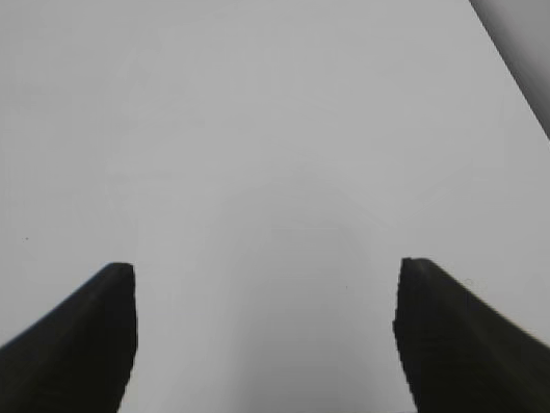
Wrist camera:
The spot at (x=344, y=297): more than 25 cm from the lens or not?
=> yep
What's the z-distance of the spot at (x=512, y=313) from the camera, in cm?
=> Depth: 37.9 cm.
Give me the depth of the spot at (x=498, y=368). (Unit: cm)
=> I'd say 7.7 cm.
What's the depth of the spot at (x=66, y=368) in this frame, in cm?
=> The depth is 8.4 cm.
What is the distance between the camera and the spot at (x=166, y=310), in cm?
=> Estimated at 37.2 cm.
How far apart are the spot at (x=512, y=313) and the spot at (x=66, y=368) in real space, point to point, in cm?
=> Roughly 36.4 cm.
